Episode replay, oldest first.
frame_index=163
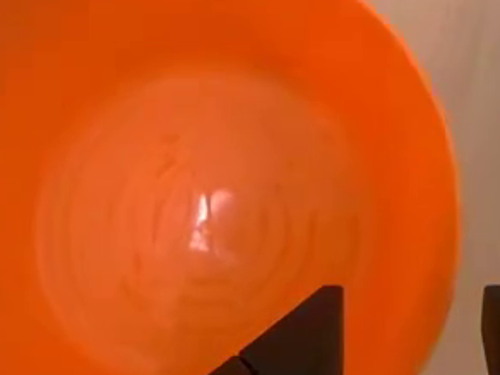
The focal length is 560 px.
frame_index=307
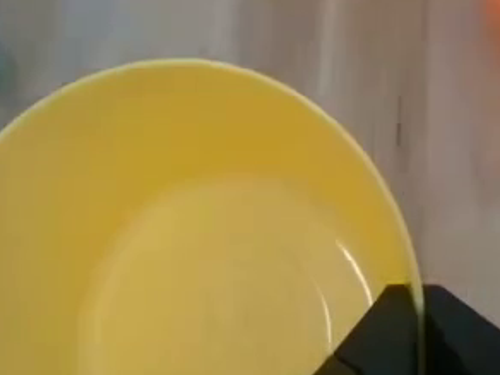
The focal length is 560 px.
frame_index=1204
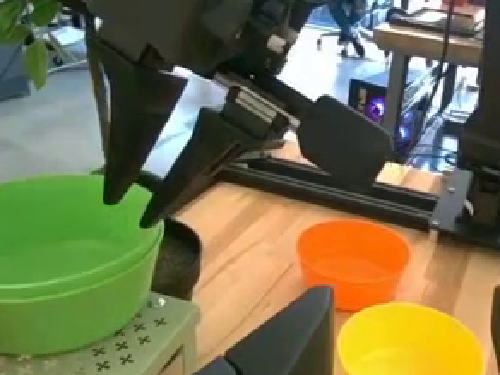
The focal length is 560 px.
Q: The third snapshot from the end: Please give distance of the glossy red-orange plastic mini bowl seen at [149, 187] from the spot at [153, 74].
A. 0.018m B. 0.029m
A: B
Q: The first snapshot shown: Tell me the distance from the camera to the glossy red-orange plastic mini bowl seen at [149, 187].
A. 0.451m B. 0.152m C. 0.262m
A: B
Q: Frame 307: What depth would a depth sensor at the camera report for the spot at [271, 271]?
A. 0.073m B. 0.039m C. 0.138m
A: C
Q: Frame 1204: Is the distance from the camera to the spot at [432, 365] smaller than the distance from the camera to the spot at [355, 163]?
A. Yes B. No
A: B
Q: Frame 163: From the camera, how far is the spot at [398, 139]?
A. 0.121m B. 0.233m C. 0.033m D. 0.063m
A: A
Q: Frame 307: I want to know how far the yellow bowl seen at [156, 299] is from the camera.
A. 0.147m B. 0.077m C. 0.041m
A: A
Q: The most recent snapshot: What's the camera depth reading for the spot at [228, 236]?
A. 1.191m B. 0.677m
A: B
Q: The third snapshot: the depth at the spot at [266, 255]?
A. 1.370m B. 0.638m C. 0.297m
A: B
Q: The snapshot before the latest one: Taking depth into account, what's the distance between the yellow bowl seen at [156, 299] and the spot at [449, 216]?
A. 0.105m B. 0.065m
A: A
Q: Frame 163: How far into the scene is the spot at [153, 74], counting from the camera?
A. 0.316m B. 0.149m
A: B
